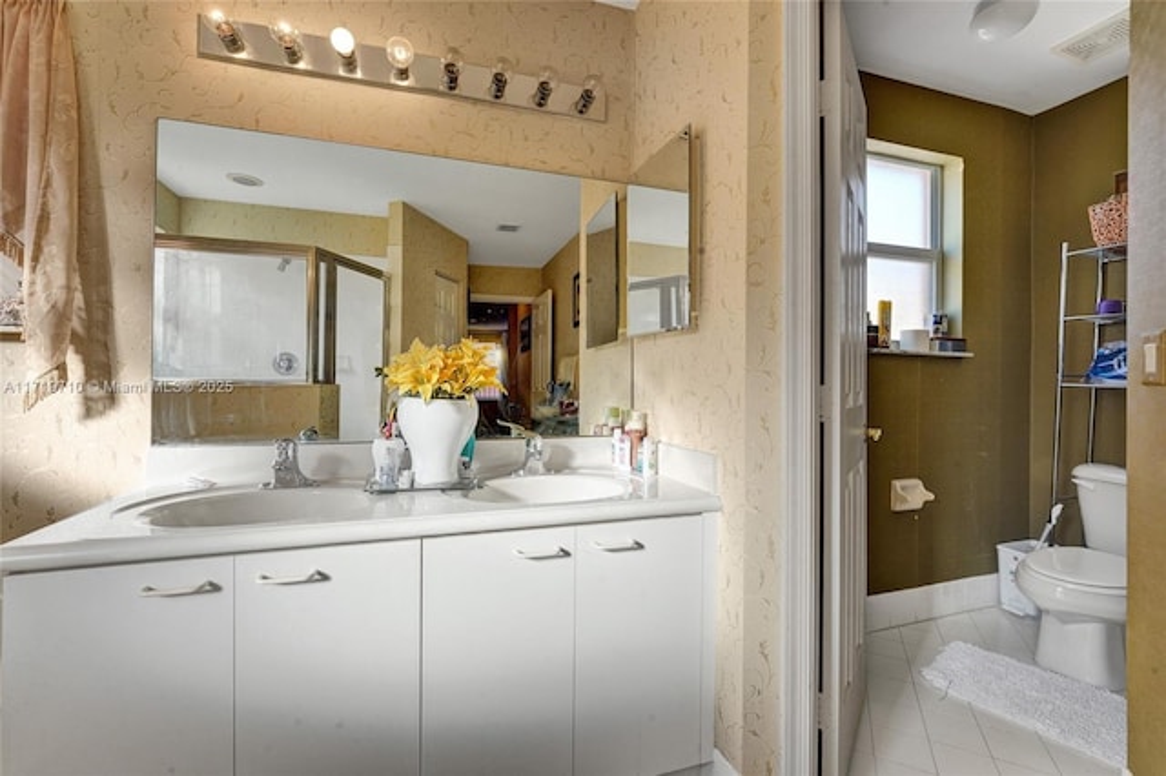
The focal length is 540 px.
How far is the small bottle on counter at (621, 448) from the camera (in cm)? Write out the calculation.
Edges: (621, 428), (622, 471)
Actual span ≈ 14.6 cm
Span in pixels = sqrt((622 - 621)^2 + (471 - 428)^2) = 43 px
Distance from the camera = focal length * actual span / span in pixels = 540 * 14.6 / 43 = 183.3 cm
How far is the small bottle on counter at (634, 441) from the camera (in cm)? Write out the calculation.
Edges: (635, 410), (635, 471)
Actual span ≈ 20.7 cm
Span in pixels = 471 - 410 = 61 px
Distance from the camera = focal length * actual span / span in pixels = 540 * 20.7 / 61 = 183.2 cm
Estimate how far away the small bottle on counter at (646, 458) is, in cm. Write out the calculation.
Edges: (648, 436), (647, 480)
Actual span ≈ 13.9 cm
Span in pixels = sqrt((648 - 647)^2 + (480 - 436)^2) = 44 px
Distance from the camera = focal length * actual span / span in pixels = 540 * 13.9 / 44 = 170.6 cm
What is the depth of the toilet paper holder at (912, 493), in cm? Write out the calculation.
Edges: (889, 495), (935, 495)
Actual span ≈ 20.1 cm
Span in pixels = 935 - 889 = 46 px
Distance from the camera = focal length * actual span / span in pixels = 540 * 20.1 / 46 = 236.0 cm
